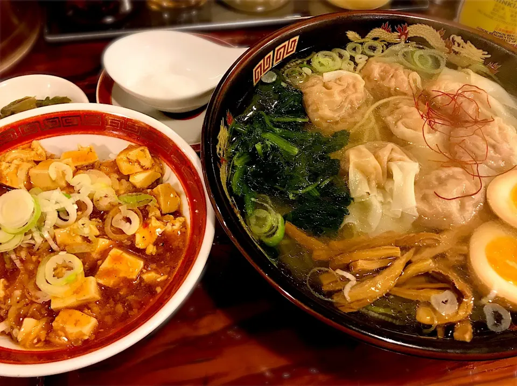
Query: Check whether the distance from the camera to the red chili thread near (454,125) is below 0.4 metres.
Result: Yes.
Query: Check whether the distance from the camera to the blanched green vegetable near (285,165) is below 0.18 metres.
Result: No.
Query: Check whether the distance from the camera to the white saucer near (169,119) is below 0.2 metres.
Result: No.
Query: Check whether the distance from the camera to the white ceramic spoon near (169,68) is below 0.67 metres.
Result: Yes.
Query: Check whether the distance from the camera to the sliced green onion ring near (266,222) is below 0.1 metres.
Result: No.
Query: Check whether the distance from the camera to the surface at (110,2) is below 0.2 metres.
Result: No.
